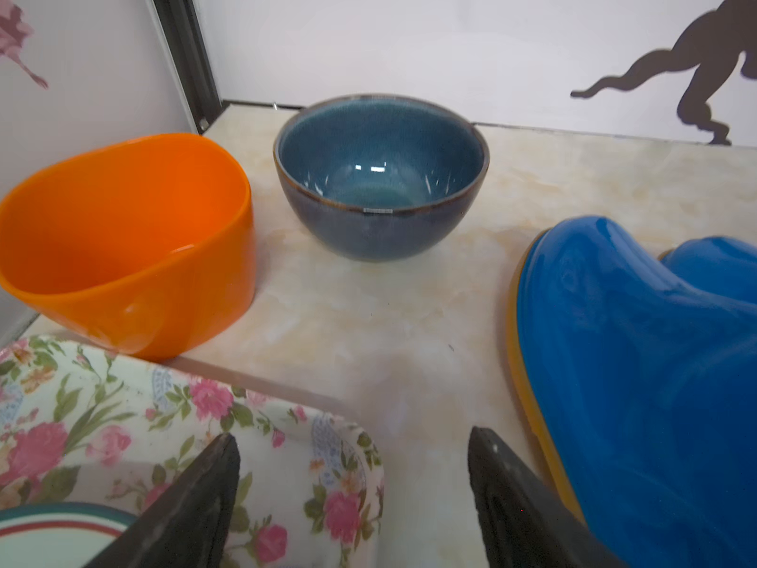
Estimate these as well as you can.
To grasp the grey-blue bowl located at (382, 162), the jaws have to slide right.
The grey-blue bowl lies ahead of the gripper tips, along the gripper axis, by 21.7 cm.
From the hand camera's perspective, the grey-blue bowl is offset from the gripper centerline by 4.4 cm up.
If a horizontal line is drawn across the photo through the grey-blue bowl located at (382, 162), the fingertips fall below it.
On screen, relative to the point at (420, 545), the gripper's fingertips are higher.
